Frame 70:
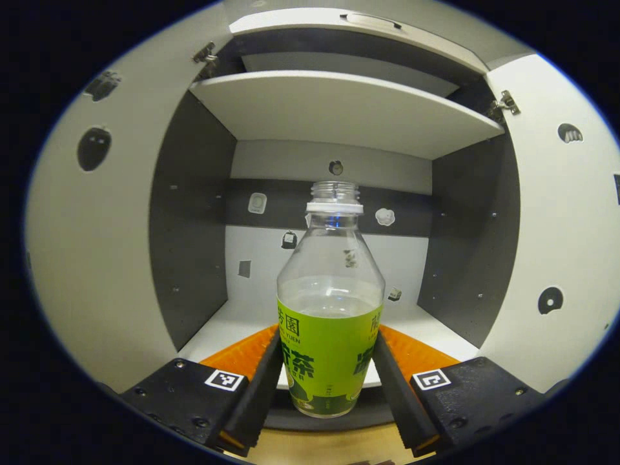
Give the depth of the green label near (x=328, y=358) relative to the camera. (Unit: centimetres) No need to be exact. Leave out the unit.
9
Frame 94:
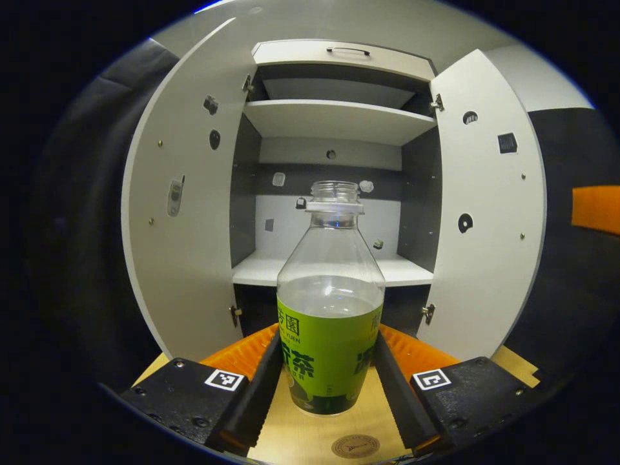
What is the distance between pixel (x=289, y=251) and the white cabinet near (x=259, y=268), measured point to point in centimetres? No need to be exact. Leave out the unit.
21
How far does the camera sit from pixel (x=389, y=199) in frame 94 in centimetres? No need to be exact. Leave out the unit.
65
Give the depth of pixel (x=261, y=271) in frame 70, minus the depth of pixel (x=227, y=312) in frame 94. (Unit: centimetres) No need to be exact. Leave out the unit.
9
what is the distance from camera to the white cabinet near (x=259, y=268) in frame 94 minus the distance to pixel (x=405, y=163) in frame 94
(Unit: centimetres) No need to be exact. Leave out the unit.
-12
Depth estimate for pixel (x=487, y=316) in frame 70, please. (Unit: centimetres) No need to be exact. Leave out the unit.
21
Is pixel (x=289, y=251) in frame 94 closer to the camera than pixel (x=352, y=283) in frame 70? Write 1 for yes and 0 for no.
0
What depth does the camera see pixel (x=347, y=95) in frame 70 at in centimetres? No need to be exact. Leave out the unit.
23
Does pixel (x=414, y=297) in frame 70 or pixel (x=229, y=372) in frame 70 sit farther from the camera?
pixel (x=414, y=297) in frame 70
